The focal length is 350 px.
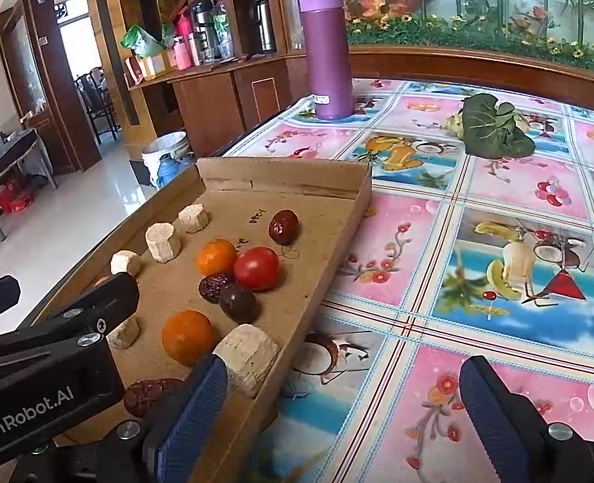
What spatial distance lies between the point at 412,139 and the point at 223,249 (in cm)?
28.7

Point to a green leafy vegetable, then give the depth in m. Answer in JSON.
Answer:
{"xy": [494, 126], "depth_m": 0.345}

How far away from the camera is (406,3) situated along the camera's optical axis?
1.052 m

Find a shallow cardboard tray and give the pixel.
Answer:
(342, 218)

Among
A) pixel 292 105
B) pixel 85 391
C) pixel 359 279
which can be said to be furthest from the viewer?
pixel 292 105

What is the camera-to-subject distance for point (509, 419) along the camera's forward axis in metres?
0.067

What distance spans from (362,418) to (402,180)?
24.1 centimetres

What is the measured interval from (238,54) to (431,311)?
63.82 inches

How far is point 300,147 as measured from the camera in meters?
0.443

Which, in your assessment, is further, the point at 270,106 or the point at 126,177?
the point at 126,177

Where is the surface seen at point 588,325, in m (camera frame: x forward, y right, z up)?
(0.165, 0.190, -0.053)

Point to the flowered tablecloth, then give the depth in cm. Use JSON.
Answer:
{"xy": [517, 269], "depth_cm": 21.7}

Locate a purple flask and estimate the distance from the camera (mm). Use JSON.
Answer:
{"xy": [326, 50], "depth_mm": 451}

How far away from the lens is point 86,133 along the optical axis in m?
3.138

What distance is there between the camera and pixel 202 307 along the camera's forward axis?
0.798 ft

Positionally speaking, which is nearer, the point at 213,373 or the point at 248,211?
the point at 213,373

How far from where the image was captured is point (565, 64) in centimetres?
84.7

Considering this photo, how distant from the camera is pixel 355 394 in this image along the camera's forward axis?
0.175m

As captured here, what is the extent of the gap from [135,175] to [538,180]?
283.1 centimetres

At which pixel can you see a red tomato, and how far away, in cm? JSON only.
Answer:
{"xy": [257, 267], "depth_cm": 23.3}

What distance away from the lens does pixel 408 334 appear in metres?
0.199

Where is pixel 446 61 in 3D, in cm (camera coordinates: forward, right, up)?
(106.0, 51.9, 66.6)
